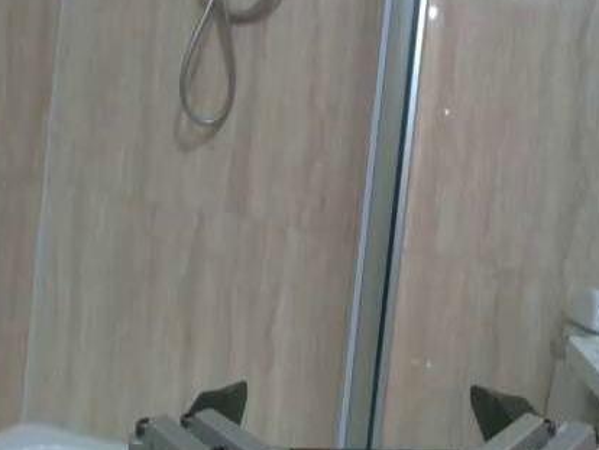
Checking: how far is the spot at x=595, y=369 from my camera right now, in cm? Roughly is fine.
About 69 centimeters

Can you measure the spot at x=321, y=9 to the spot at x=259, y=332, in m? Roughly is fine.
About 0.58 meters

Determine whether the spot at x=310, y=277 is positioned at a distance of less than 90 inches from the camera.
Yep

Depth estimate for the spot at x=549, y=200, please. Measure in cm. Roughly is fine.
About 101 centimeters

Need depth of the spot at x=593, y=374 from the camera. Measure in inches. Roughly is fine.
About 27 inches

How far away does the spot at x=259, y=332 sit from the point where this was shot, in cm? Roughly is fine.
About 110 centimeters

